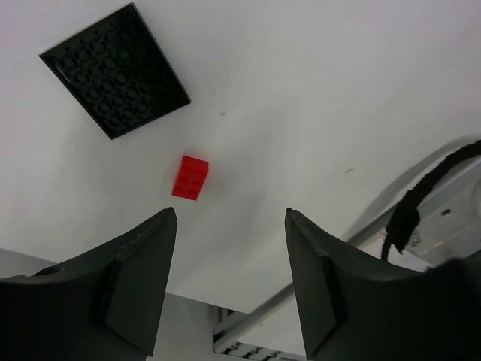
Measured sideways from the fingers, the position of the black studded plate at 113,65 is 2 inches to the left.
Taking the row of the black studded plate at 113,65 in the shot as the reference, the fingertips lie below it.
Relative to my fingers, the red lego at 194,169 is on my left.
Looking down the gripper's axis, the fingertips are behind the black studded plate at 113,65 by 2 inches.
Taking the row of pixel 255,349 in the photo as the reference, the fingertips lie above it.
